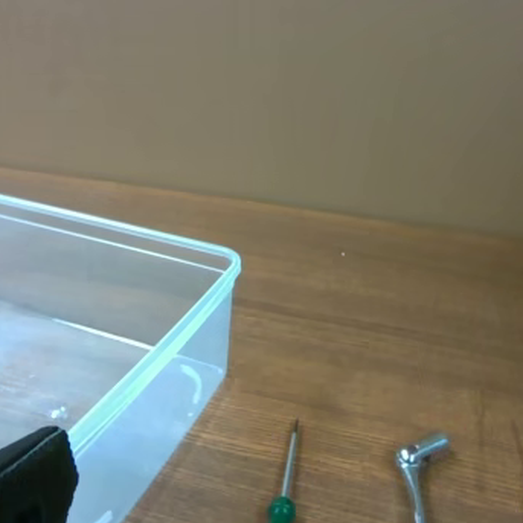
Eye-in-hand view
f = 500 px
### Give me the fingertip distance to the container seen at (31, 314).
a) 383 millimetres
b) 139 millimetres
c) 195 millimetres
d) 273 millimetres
a

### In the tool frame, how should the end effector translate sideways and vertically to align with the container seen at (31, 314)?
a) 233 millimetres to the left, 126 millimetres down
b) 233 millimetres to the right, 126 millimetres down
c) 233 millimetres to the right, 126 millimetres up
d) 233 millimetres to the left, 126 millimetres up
a

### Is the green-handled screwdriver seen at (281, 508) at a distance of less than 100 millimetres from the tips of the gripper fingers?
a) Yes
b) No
b

